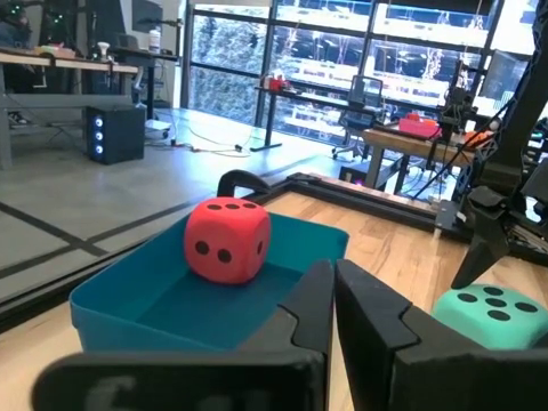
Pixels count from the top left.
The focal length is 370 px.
If the image were cropped to keep only x >= width / 2, would the turquoise die at (486, 312) be cut out?
(1) yes (2) no
Answer:
2
If the turquoise die at (486, 312) and the red die at (227, 226) were packed into a tray keeping their left-to-right order from the photo, which end would the red die at (227, 226) go in, right or left?
(1) left (2) right
Answer:
1
If you crop this photo from the bottom edge upward, is the turquoise die at (486, 312) the last of the two to be cut away, compared with the red die at (227, 226)?
(1) no (2) yes
Answer:
1
Taking the top-left corner as the origin, which would have the maximum y pixel coordinate, the red die at (227, 226) or the turquoise die at (486, 312)?
(1) the turquoise die (2) the red die
Answer:
1
